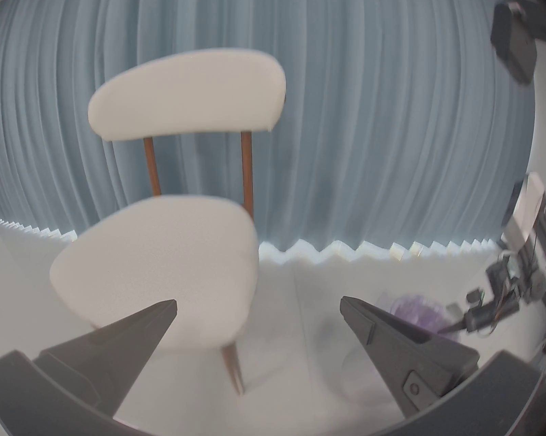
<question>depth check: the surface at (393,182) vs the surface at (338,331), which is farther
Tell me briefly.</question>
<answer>Probably the surface at (393,182).</answer>
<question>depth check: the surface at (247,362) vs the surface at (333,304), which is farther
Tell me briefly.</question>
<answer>Probably the surface at (333,304).</answer>
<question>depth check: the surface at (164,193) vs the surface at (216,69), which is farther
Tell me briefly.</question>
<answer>Probably the surface at (164,193).</answer>
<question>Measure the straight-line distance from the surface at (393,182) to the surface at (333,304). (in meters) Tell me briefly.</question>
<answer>Around 0.640 m, point to point.</answer>
